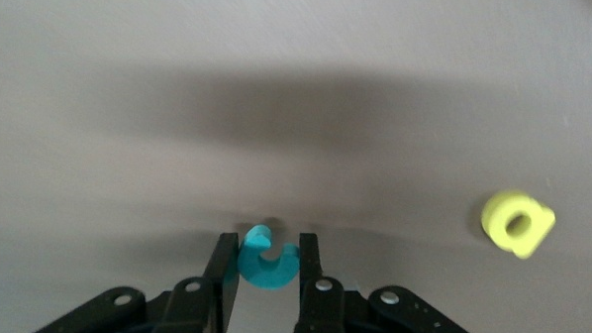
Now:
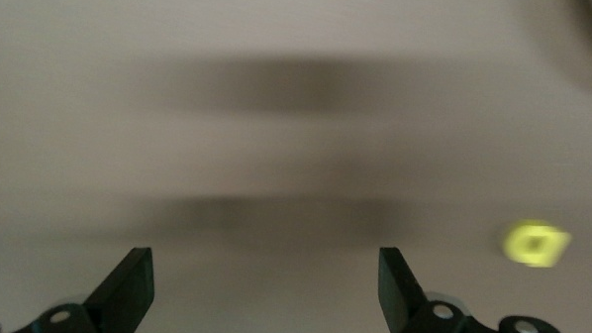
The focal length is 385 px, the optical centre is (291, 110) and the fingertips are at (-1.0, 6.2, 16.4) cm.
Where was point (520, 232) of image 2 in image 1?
[503, 205]
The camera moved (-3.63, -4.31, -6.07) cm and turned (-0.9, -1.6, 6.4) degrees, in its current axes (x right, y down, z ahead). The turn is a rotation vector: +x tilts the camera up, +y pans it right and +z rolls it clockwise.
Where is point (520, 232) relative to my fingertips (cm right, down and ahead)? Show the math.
In image 1: (503, 205)
Lens distortion: small
With the camera's turn undone = (503, 205) rotated by (0.9, 1.6, -6.4) degrees = (526, 175)
Parallax in y = 175 - 232 = -57 px
Pixels from centre = 175 - 110 = 65 px
Depth = (focal length * move down - pixels from centre * move ahead) / parallax = (385 * (-4.31) - 65 * (-6.07)) / (-57) = (-1659.35 - (-394.55)) / (-57) = -1264.8 / (-57) = 22.2 cm
Right of the camera: about 13.4 cm
Down from the camera: about 7.1 cm
Offset = (right, down, depth) - fingertips = (13.4, 7.1, 22.2) - (-1.0, 6.2, 16.4) = (14.4, 0.9, 5.8) cm
Between the fingers? no
